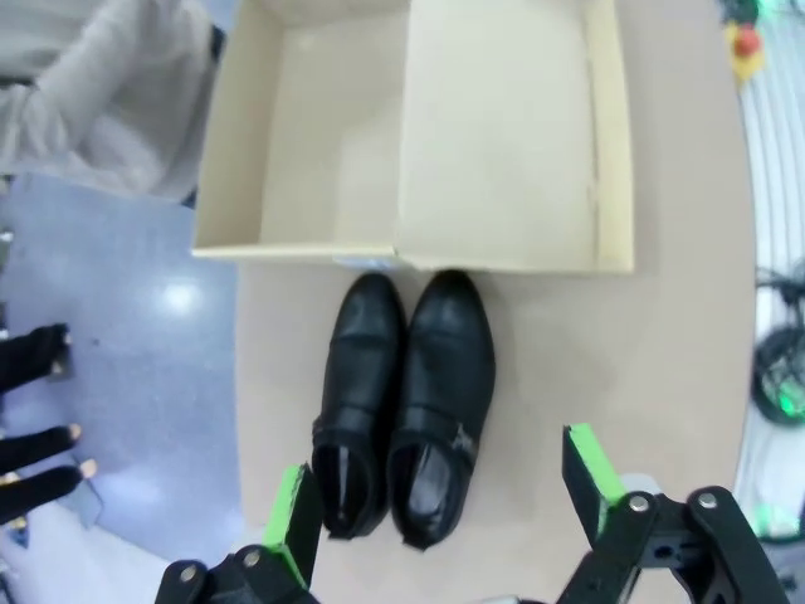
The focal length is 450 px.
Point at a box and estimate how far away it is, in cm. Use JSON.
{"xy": [429, 135], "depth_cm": 36.5}
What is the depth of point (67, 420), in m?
1.82
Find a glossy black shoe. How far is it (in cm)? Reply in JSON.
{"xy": [354, 427], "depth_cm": 41.1}
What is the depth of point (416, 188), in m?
0.36
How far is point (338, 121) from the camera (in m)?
0.50
